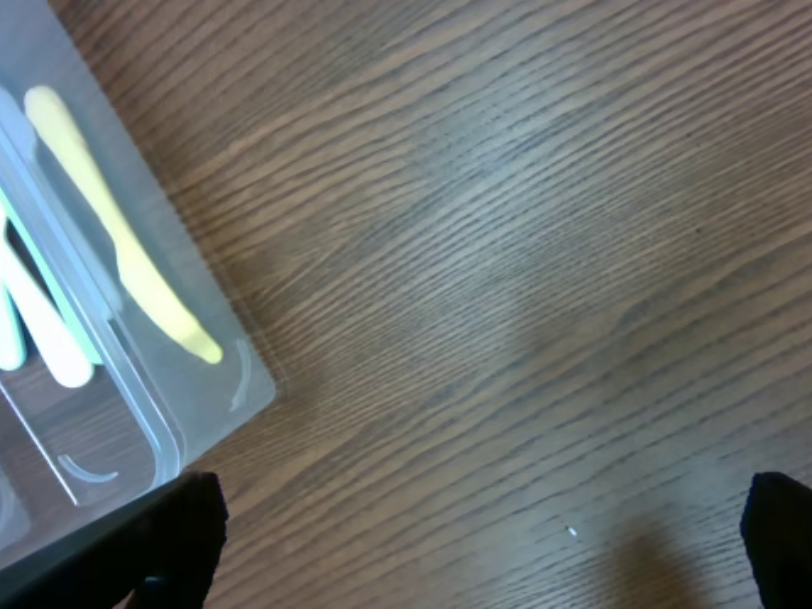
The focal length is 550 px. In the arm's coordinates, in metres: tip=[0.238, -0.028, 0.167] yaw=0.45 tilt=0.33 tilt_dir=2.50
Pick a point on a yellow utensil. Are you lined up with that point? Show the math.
Yellow utensil: at (49, 117)
Where the gripper would land: (532, 325)
Gap right in the picture ≈ -0.261 m
Gap up in the picture ≈ 0.104 m
Picture right, in the arm's axes = (cos(yaw), sin(yaw)) = (cos(0.45), sin(0.45)) = (0.900, 0.435)
Picture up, in the arm's axes = (-sin(yaw), cos(yaw)) = (-0.435, 0.900)
Move = gap right × picture right + gap up × picture up = -0.261 × (0.900, 0.435) + 0.104 × (-0.435, 0.900) = (-0.280, -0.020) m
New position = tip + move = (0.238, -0.028) + (-0.280, -0.020) = (-0.042, -0.048) m
Length of the move = √((-0.280)² + (-0.020)²) = 0.281 m
Lined up (within 0.02 m)? 0.281 ≥ 0.02, so no
